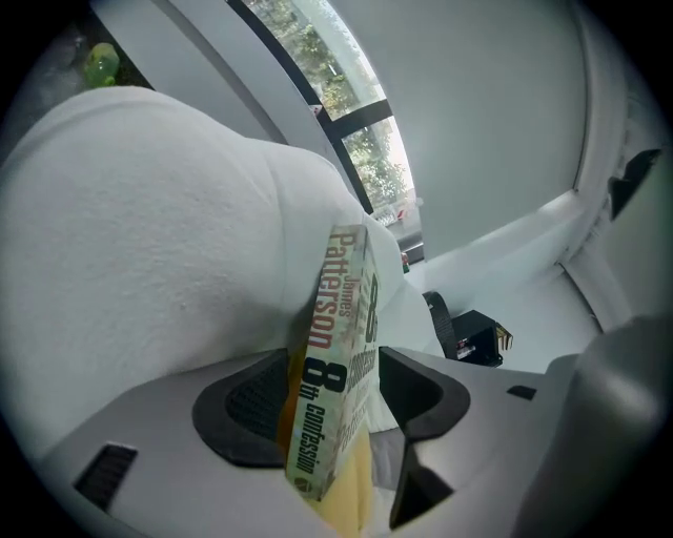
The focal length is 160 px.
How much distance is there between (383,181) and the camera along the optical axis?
78.9 centimetres

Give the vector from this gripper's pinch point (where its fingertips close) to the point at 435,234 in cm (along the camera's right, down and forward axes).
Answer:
(61.7, -26.2, 78.1)

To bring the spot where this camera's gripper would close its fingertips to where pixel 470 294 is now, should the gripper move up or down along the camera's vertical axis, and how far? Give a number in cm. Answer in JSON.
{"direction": "down", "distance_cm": 19.7}

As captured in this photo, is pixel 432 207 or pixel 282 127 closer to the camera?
pixel 282 127

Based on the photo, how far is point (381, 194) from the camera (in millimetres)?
830

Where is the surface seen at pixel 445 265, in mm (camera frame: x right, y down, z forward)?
(725, -18, 936)

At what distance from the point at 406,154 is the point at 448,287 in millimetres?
968

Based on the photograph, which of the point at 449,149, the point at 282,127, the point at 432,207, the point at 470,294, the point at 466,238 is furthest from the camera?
the point at 470,294

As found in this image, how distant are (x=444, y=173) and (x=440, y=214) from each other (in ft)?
0.79

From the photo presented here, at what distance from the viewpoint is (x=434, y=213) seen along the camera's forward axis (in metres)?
0.78

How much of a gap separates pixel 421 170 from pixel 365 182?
29.2cm

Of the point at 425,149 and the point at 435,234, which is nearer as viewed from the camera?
the point at 425,149

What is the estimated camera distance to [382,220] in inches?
22.97

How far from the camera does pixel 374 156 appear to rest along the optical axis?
69.5 centimetres

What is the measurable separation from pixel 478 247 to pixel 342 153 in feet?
3.41

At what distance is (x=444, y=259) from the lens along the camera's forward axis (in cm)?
94.7

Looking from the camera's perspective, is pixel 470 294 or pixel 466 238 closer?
pixel 466 238

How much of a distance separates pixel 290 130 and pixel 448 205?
85.3cm

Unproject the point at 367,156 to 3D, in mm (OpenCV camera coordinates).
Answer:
(158, -565, 696)

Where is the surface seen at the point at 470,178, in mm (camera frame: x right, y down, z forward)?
(712, -478, 626)

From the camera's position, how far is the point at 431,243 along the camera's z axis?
3.077 feet

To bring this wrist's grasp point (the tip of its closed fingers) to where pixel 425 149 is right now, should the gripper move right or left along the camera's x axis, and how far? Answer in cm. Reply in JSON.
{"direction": "right", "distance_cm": 37.7}

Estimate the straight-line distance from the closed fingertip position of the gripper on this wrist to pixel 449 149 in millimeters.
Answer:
887

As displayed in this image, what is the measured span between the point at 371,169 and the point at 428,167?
286 millimetres

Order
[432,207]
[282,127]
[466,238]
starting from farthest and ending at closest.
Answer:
[466,238], [432,207], [282,127]

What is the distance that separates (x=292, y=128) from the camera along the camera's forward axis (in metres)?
0.33

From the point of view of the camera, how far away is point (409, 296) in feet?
1.38
